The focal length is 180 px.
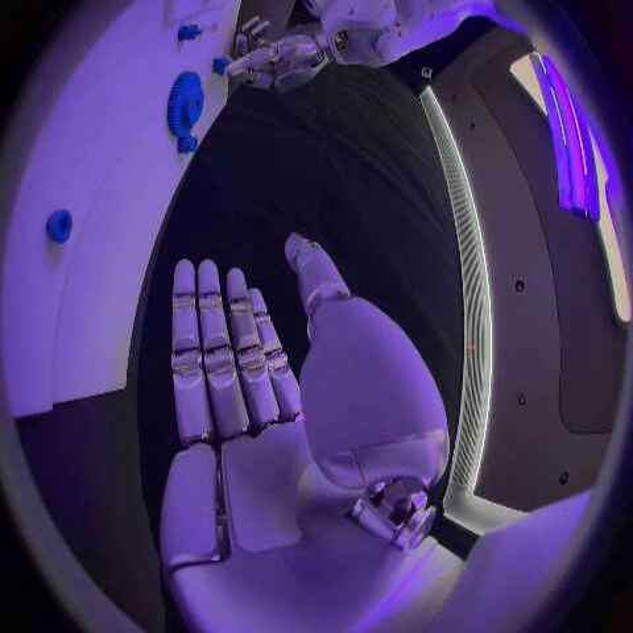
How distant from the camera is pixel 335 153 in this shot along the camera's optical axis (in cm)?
73.7

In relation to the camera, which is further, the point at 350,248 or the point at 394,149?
the point at 394,149

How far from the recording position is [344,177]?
29.38 inches

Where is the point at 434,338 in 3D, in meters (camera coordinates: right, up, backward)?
(0.748, -0.107, -0.948)

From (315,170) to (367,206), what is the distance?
28.8 centimetres

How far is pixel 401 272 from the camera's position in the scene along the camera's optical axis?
853 mm

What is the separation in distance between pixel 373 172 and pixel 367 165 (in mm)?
49

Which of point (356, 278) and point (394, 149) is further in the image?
point (394, 149)

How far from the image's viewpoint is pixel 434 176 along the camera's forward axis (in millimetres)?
1291

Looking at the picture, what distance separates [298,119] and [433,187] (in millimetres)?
1284

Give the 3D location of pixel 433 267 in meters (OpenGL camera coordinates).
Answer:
(0.807, 0.266, -1.024)

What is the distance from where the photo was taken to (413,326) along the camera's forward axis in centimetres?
85.7

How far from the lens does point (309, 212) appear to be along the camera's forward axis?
0.64 m

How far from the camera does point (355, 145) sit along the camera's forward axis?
0.81 m

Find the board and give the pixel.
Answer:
(94,252)

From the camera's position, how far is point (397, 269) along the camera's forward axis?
84.1 centimetres

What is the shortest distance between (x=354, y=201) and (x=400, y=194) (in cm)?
43.8
